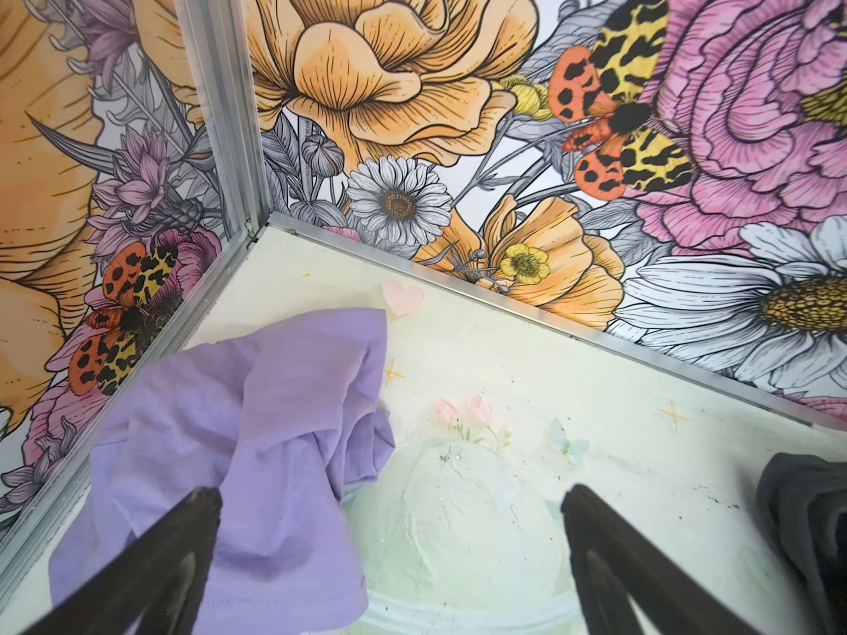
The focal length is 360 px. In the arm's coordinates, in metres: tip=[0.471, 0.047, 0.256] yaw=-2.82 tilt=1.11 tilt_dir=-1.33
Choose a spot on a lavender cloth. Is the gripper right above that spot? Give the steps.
Lavender cloth: at (254, 415)
Where the gripper would land: (348, 556)
Offset right in the picture ≈ -0.065 m
Offset up in the picture ≈ 0.067 m
Picture right, in the arm's axes = (cos(yaw), sin(yaw)) = (cos(-2.82), sin(-2.82)) = (-0.949, -0.316)
Picture up, in the arm's axes = (-sin(yaw), cos(yaw)) = (0.316, -0.949)
Move = offset right × picture right + offset up × picture up = -0.065 × (-0.949, -0.316) + 0.067 × (0.316, -0.949) = (0.083, -0.043) m
Target = tip + move = (0.471, 0.047) + (0.083, -0.043) = (0.554, 0.004) m
Length of the move = √(0.083² + (-0.043)²) = 0.093 m
Lined up (within 0.02 m)? 0.093 ≥ 0.02, so no
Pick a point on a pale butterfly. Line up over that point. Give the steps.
Pale butterfly: at (572, 448)
Where the gripper would land: (348, 556)
Offset right in the picture ≈ 0.229 m
Offset up in the picture ≈ 0.091 m
Picture right, in the arm's axes = (cos(yaw), sin(yaw)) = (cos(-2.82), sin(-2.82)) = (-0.949, -0.316)
Picture up, in the arm's axes = (-sin(yaw), cos(yaw)) = (0.316, -0.949)
Move = offset right × picture right + offset up × picture up = 0.229 × (-0.949, -0.316) + 0.091 × (0.316, -0.949) = (-0.189, -0.159) m
Target = tip + move = (0.471, 0.047) + (-0.189, -0.159) = (0.282, -0.112) m
Length of the move = √((-0.189)² + (-0.159)²) = 0.247 m
Lined up already (within 0.02 m)? 0.247 ≥ 0.02, so no
